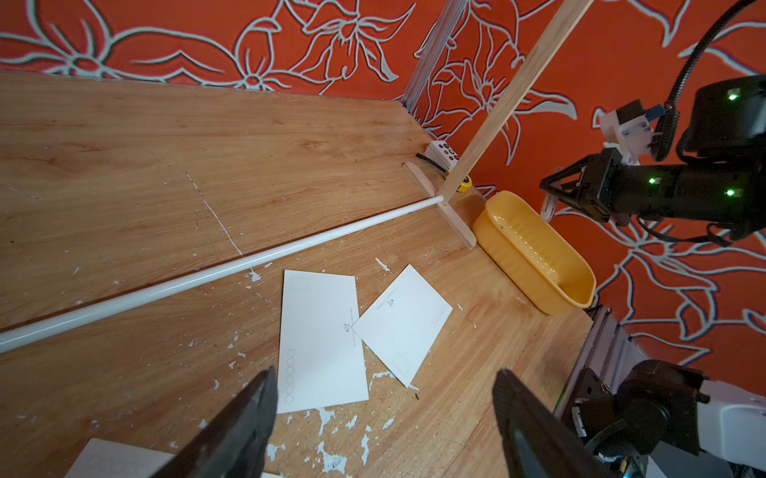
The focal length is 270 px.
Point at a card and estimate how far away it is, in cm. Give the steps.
Location: (400, 326)
Edges: (378, 297), (431, 346)
Apparent span = √((431 - 378)² + (346 - 297)²) = 72 px
Real span ≈ 9.3 cm
Distance = focal length · real span / apparent span = 270 · 9.3 / 72 = 34.9 cm
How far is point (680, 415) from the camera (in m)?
0.288
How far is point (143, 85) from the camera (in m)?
0.411
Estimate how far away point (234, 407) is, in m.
0.074
